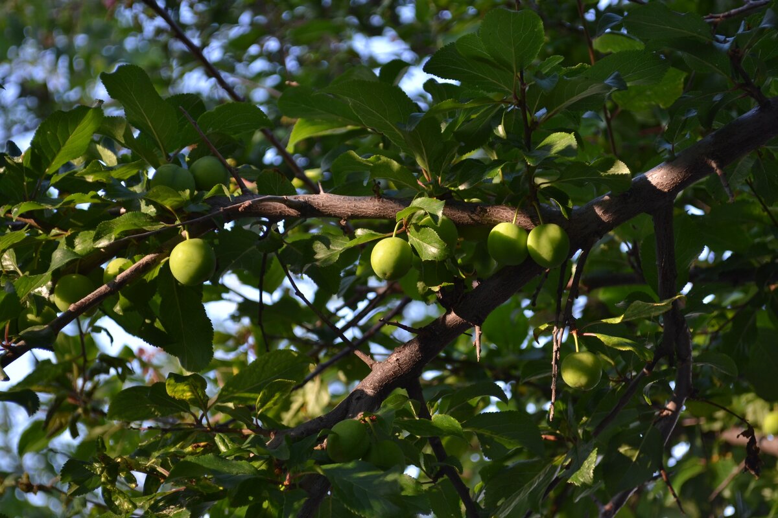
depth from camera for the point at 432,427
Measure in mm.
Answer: 599
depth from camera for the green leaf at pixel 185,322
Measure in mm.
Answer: 705
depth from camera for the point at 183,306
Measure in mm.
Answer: 702
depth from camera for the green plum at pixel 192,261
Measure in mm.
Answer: 625
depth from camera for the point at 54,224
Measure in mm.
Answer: 691
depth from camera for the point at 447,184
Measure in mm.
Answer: 658
